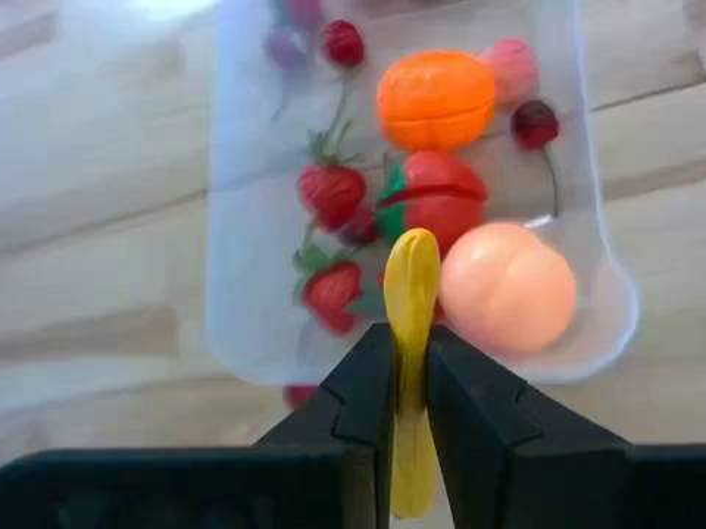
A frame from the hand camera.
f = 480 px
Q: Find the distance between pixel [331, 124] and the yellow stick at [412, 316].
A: 184 mm
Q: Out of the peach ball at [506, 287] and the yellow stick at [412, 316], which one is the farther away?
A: The peach ball
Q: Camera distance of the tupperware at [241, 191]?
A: 271 mm
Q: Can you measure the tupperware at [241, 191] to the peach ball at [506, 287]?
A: 162 mm
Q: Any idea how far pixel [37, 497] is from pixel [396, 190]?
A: 172 mm
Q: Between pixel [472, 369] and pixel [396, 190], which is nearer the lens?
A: Pixel [472, 369]
